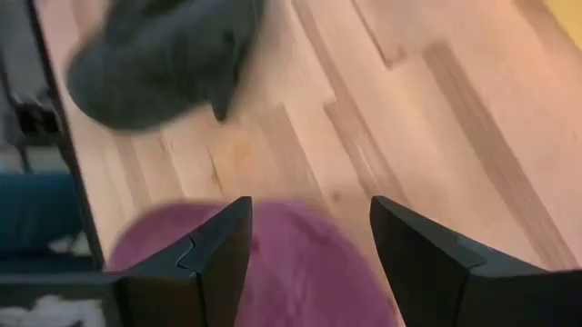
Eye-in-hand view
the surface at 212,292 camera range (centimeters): 6.3
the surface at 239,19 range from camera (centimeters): 22.8
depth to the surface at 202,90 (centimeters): 26.7
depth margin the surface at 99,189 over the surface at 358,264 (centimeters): 12.7
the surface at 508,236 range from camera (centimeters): 19.7
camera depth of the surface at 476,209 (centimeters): 20.4
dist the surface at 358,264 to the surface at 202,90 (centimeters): 20.1
